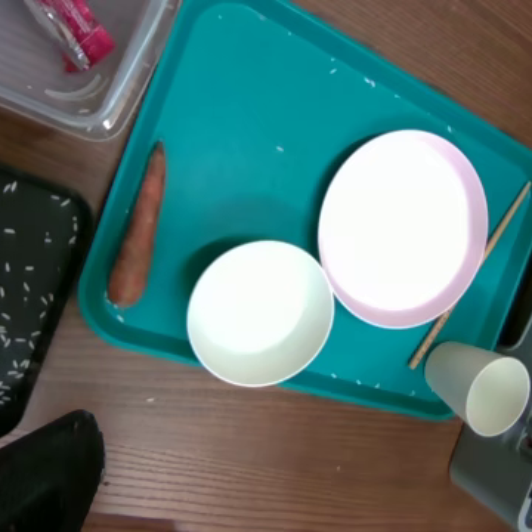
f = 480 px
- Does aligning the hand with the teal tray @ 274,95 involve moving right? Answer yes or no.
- No
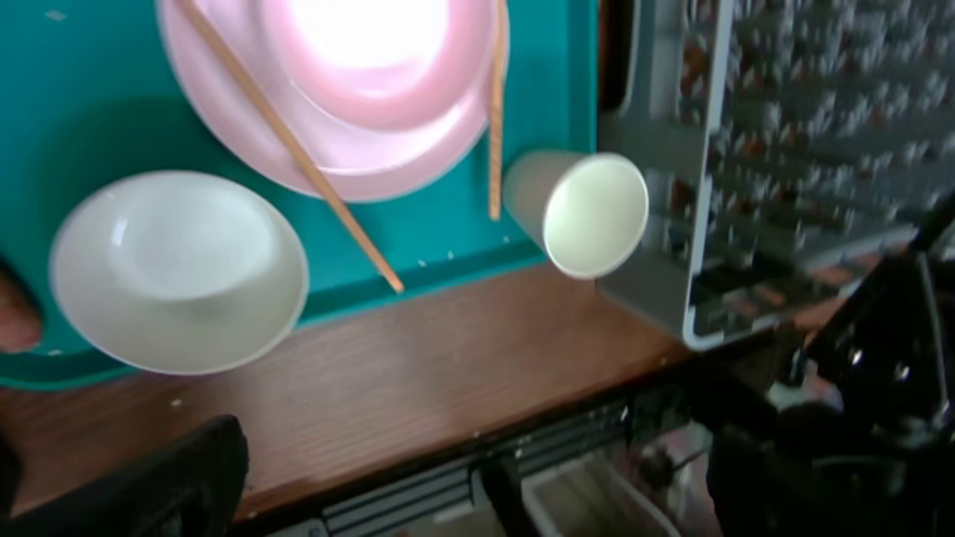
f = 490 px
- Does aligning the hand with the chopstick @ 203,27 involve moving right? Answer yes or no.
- No
